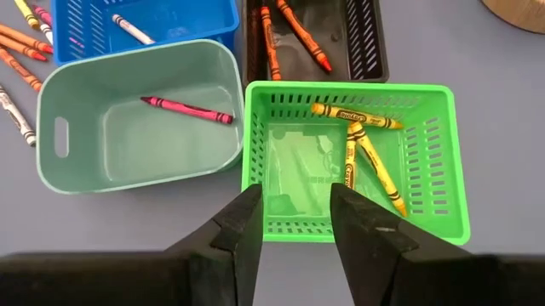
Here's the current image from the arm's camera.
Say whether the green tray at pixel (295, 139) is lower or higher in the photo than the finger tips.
Higher.
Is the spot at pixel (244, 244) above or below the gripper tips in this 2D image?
Below.
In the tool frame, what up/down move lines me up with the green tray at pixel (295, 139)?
Down 2.2 cm.
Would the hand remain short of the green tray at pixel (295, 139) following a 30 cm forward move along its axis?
No.
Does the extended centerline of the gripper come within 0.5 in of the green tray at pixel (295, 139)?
No.
